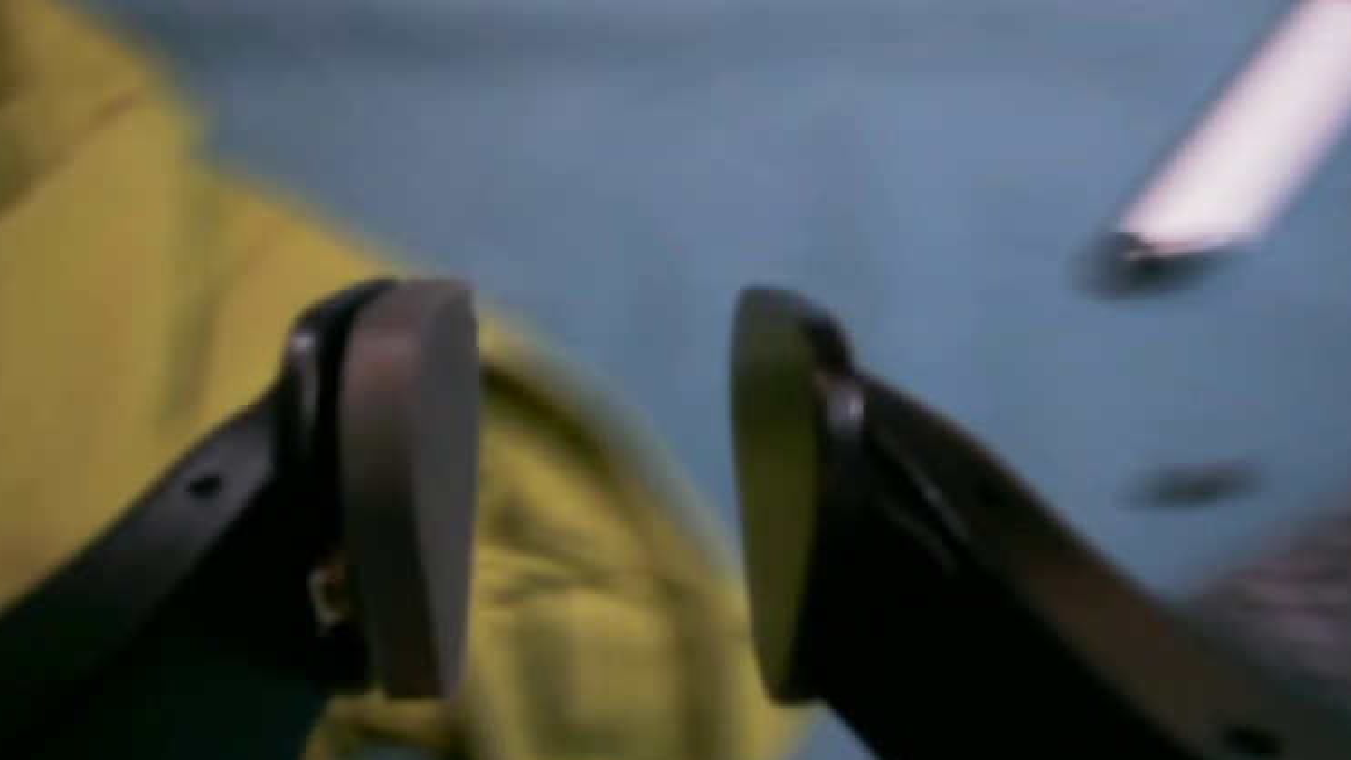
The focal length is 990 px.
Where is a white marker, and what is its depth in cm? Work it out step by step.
Location: (1297, 96)
Edges: (1254, 60), (1345, 134)
Apparent span = sqrt((1345 - 1254)^2 + (134 - 60)^2) = 117 px
Real span ≈ 3.1 cm
Distance from the camera = focal length * real span / apparent span = 990 * 3.1 / 117 = 26.2 cm
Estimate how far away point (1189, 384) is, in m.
0.25
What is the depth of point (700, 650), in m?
0.25
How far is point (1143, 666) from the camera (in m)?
0.06
